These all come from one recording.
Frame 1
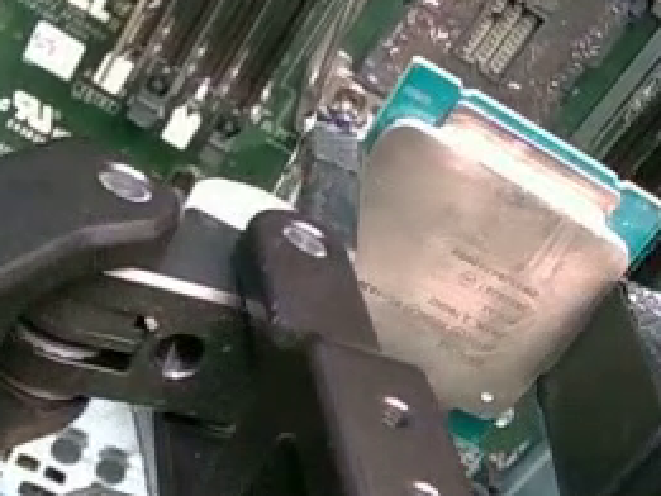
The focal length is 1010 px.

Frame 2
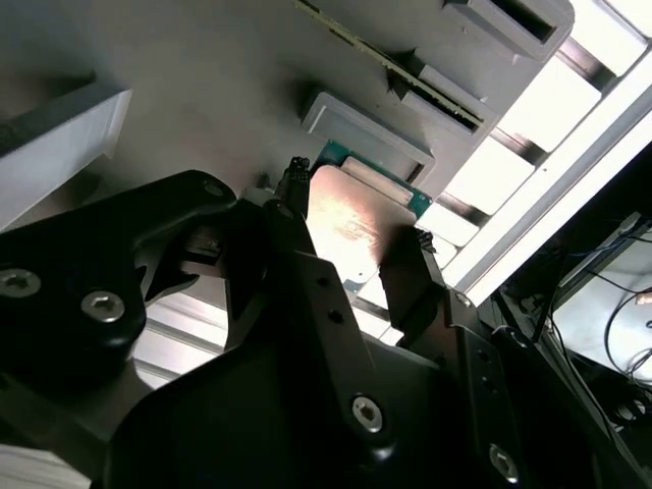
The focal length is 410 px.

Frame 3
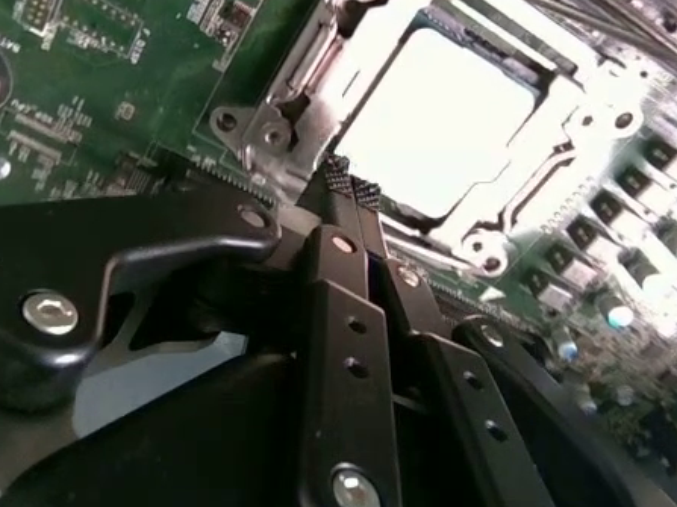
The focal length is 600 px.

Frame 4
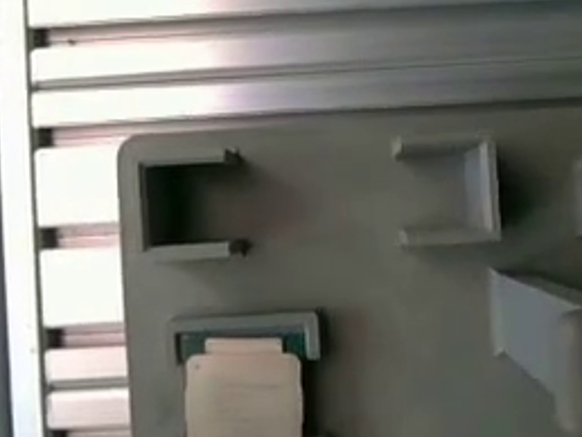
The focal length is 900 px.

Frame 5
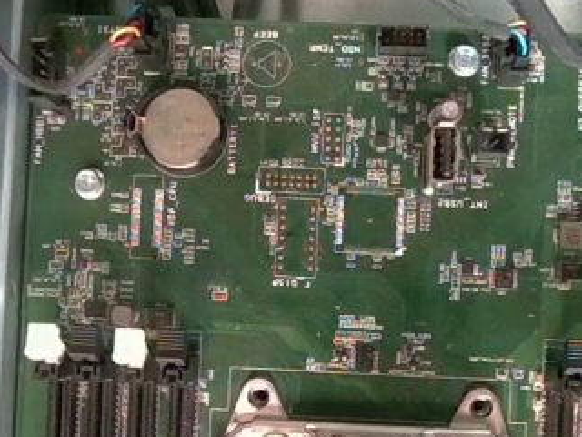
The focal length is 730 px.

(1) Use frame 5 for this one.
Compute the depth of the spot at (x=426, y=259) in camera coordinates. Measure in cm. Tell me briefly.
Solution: Depth: 18.2 centimeters.
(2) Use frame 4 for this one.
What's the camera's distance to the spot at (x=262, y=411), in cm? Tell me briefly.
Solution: Close to 33.5 centimeters.
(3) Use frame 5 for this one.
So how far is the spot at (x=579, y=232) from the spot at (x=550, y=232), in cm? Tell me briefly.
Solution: Roughly 0.7 centimeters.
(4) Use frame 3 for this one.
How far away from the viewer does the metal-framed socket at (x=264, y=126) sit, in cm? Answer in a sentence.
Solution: The metal-framed socket at (x=264, y=126) sits about 15.8 centimeters away.
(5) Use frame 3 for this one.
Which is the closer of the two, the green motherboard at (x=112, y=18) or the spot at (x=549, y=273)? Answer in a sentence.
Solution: Pretty sure it's the green motherboard at (x=112, y=18).
